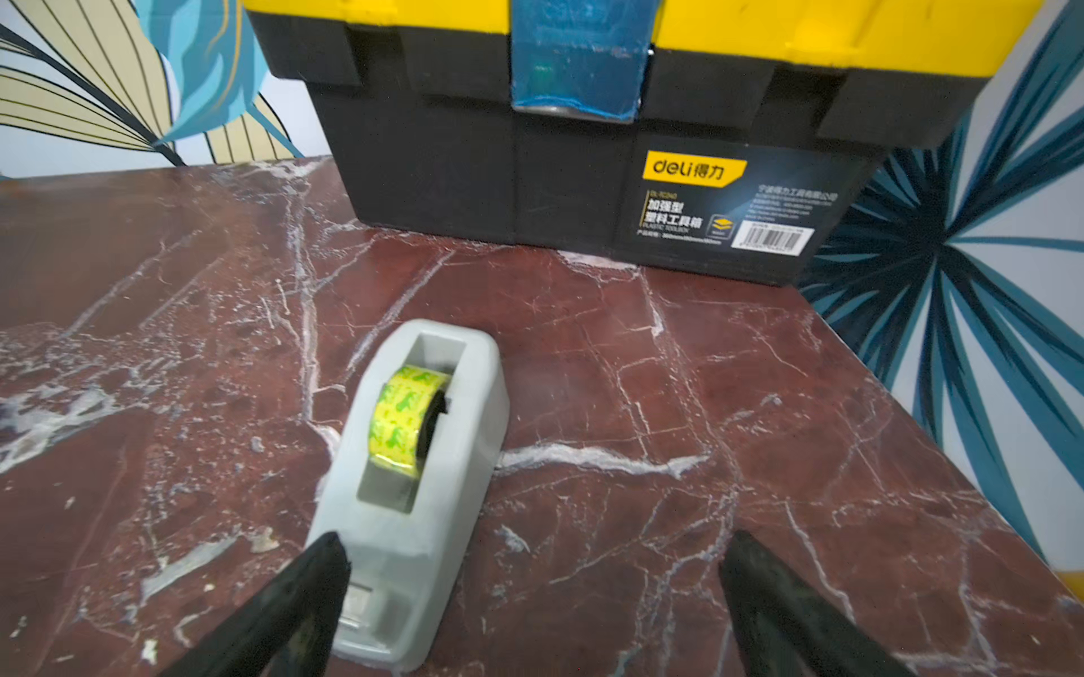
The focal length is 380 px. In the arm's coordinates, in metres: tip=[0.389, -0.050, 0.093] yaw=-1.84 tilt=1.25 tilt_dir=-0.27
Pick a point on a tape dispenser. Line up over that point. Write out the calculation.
Tape dispenser: at (411, 469)
Spot straight below the gripper: (530, 619)
Gap right in the image ≈ -0.044 m
Gap up in the image ≈ 0.033 m
Image right, in the arm's axes = (cos(yaw), sin(yaw)) = (cos(-1.84), sin(-1.84)) = (-0.266, -0.964)
Image up, in the arm's axes = (-sin(yaw), cos(yaw)) = (0.964, -0.266)
Move = gap right * image right + gap up * image up = -0.044 * (-0.266, -0.964) + 0.033 * (0.964, -0.266) = (0.044, 0.034) m
Target = tip + move = (0.389, -0.050) + (0.044, 0.034) = (0.433, -0.016) m
Length of the move = sqrt(0.044^2 + 0.034^2) = 0.056 m
Lined up before moving (within 0.02 m)? 0.056 >= 0.02, so no
